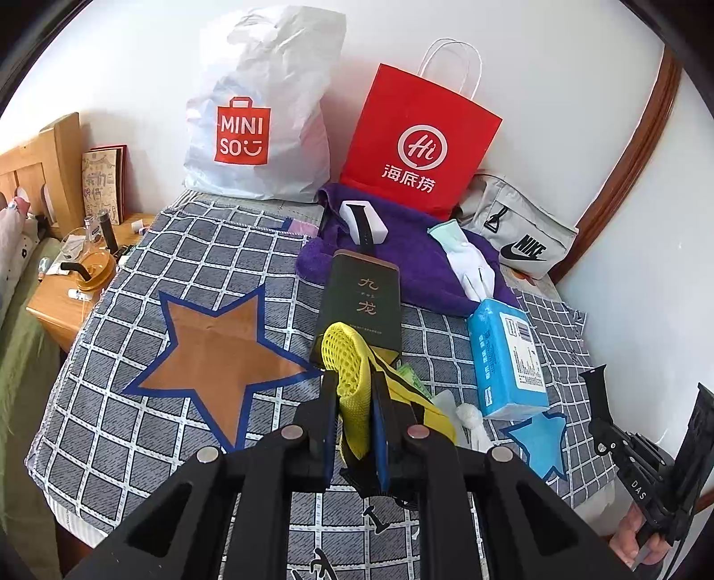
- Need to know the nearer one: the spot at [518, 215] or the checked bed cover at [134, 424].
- The checked bed cover at [134, 424]
